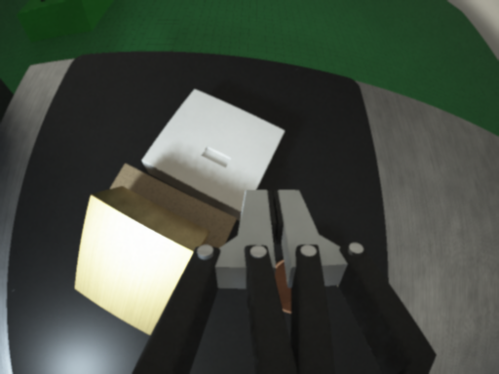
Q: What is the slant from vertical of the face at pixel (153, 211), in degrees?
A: 30°
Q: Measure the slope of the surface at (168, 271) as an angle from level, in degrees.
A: 30°
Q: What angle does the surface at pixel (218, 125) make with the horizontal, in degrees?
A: 0°
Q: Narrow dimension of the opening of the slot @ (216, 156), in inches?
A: 0.4 inches
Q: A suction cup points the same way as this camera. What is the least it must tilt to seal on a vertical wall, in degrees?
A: 69°
